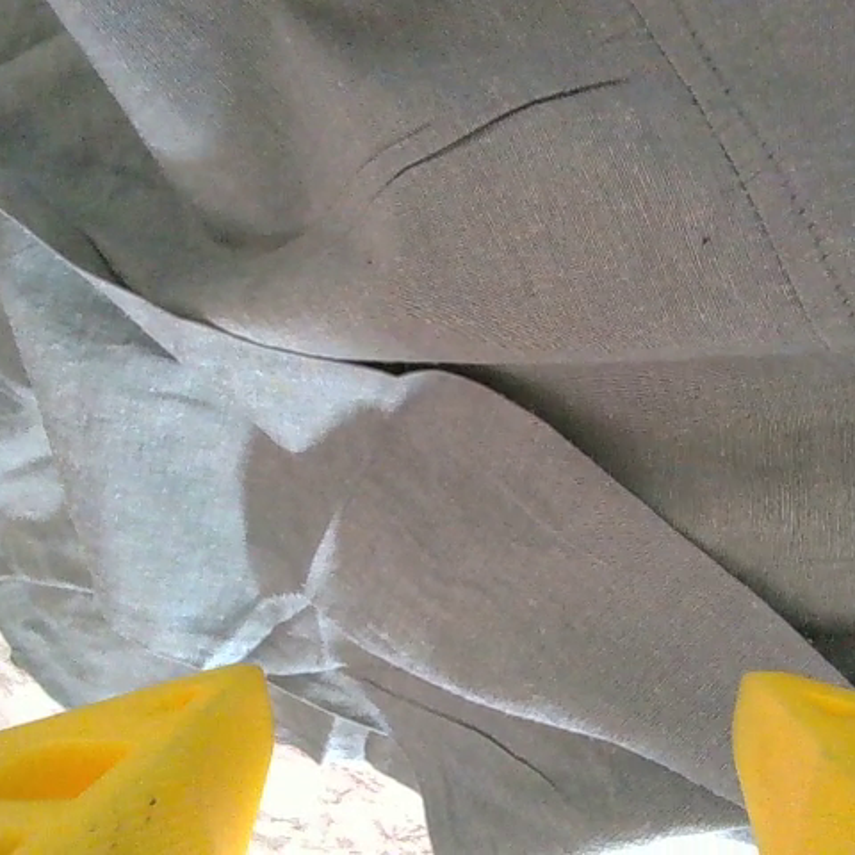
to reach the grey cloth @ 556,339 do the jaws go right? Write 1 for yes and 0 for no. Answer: 1
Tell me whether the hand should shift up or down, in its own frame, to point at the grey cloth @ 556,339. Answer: up
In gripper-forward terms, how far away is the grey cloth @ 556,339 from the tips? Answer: 6.9 cm
